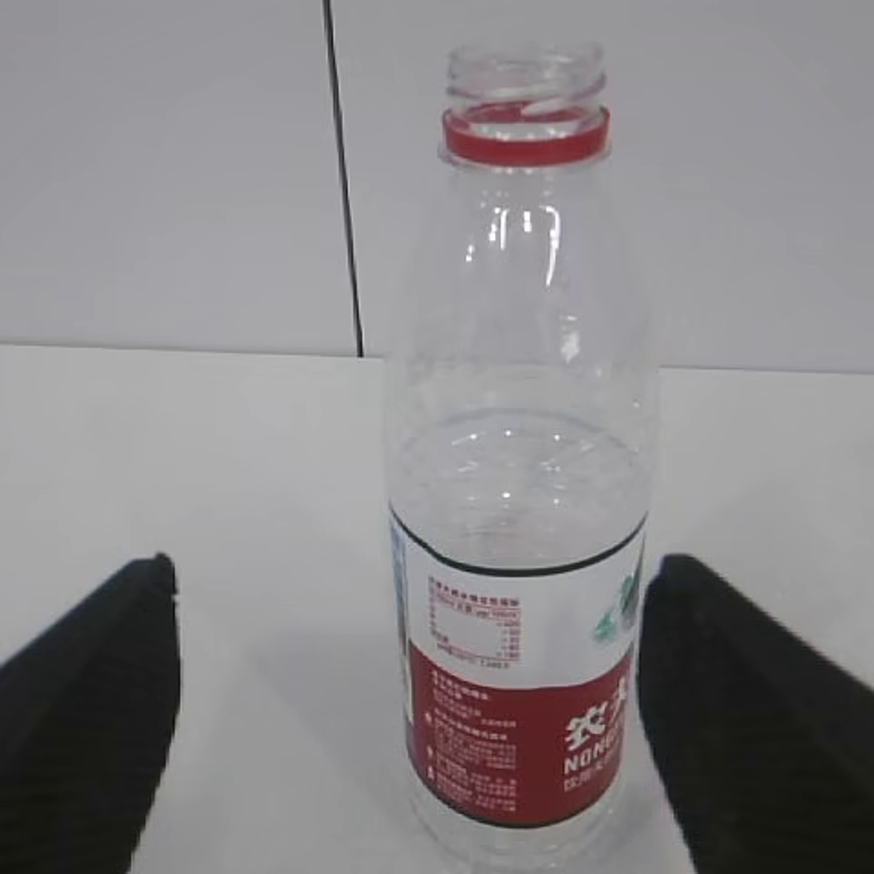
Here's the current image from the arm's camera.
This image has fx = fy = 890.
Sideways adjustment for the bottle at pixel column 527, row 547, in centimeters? About 3 centimeters right, I think.
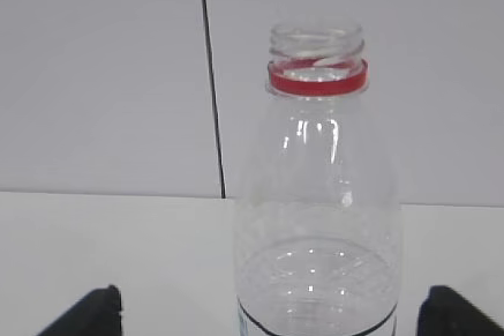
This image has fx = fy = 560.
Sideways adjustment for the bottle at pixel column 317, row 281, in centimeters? About 2 centimeters right, I think.
